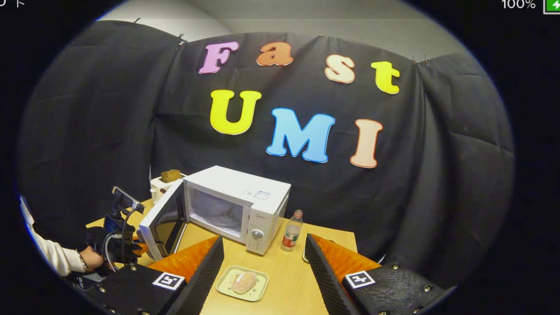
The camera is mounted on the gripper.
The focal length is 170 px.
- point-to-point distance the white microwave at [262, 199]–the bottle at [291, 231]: 7 inches
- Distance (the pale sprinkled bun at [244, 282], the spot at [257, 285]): 2 inches
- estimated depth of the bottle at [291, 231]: 22 inches
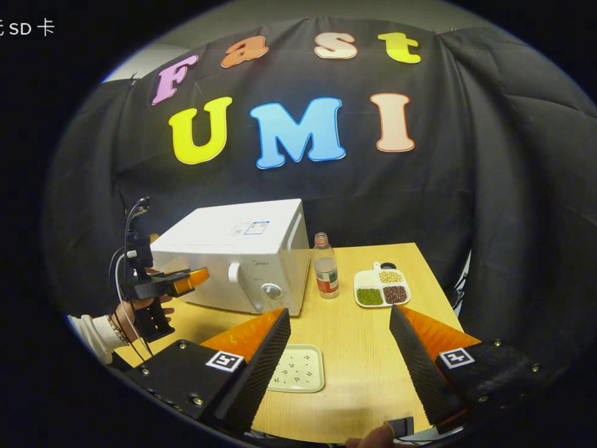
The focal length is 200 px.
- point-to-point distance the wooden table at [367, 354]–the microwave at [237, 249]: 15 inches
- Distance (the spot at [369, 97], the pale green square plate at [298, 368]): 39 inches
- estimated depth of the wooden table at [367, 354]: 13 inches
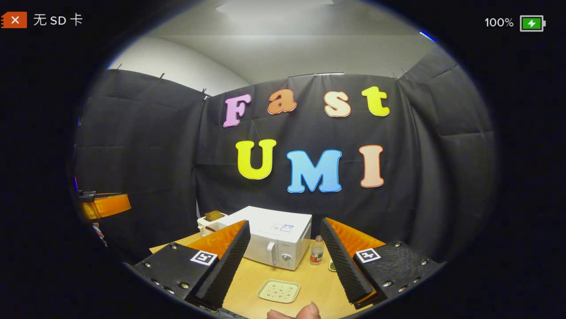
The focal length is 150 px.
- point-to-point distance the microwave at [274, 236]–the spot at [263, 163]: 25 inches
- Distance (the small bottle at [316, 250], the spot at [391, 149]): 32 inches
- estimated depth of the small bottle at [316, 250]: 19 inches
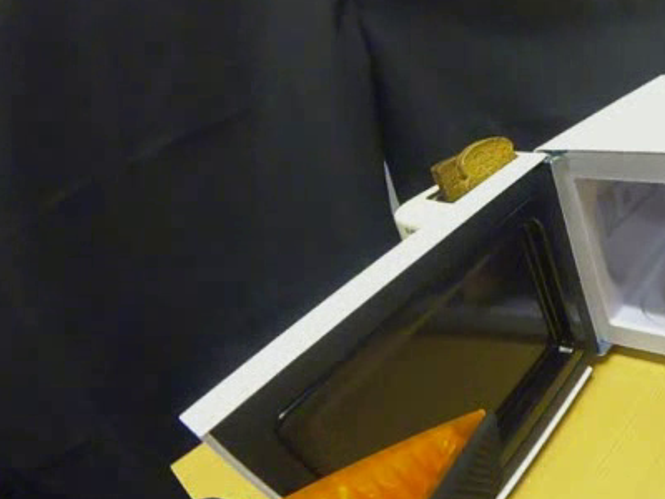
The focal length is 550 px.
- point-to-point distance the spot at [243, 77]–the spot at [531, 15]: 25 inches
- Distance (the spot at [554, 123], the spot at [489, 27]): 9 inches
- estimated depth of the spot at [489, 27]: 32 inches
